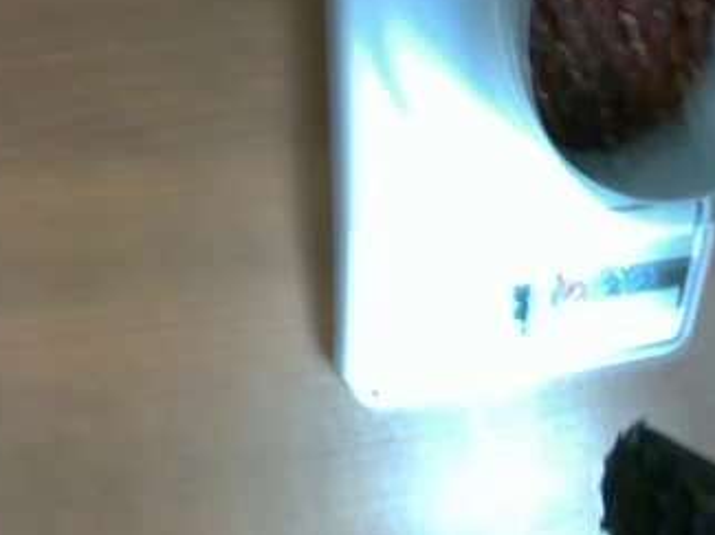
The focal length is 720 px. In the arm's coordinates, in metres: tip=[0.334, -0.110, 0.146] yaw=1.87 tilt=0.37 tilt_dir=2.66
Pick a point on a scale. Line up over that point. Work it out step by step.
Scale: at (515, 285)
Spot straight below the gripper: (161, 218)
Error right in the picture ≈ 0.128 m
Error up in the picture ≈ -0.027 m
Picture right, in the arm's axes = (cos(yaw), sin(yaw)) = (cos(1.87), sin(1.87)) = (-0.295, 0.956)
Picture up, in the arm's axes = (-sin(yaw), cos(yaw)) = (-0.956, -0.295)
Move = error right × picture right + error up × picture up = 0.128 × (-0.295, 0.956) + (-0.027) × (-0.956, -0.295) = (-0.012, 0.130) m
New position = tip + move = (0.334, -0.110) + (-0.012, 0.130) = (0.322, 0.020) m
Length of the move = √((-0.012)² + 0.130²) = 0.131 m
Lined up to begin with (within 0.02 m)? 0.131 ≥ 0.02, so no
